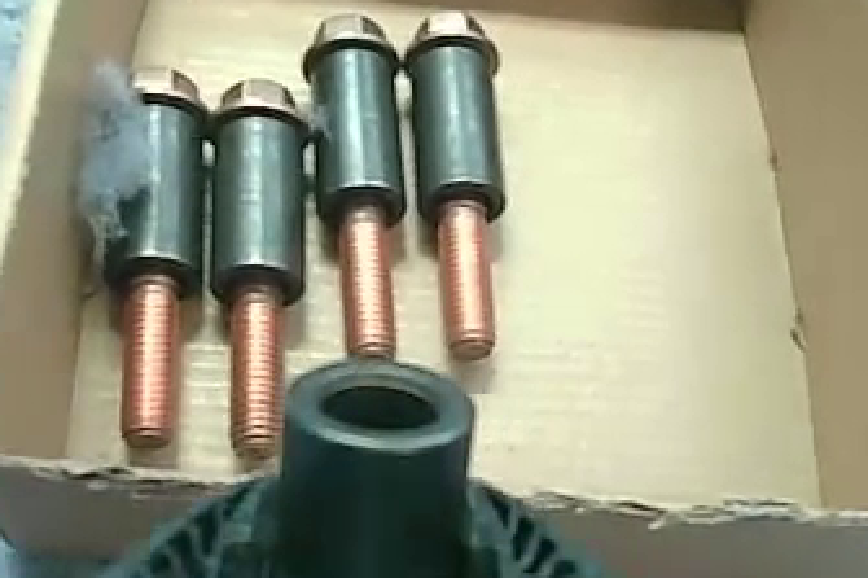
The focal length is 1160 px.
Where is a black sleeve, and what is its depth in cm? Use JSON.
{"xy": [376, 475], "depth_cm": 10.3}
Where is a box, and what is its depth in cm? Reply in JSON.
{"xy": [866, 110], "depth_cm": 21.5}
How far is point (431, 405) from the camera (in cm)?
11.1
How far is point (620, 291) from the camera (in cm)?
23.4
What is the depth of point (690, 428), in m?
0.221
